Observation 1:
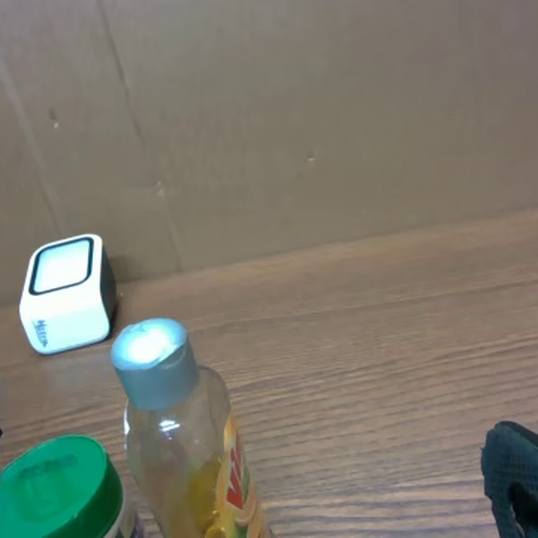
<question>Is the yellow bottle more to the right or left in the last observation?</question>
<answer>left</answer>
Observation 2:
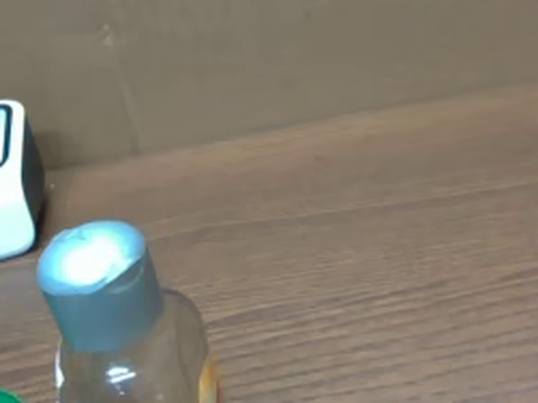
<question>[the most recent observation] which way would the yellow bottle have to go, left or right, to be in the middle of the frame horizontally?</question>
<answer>right</answer>
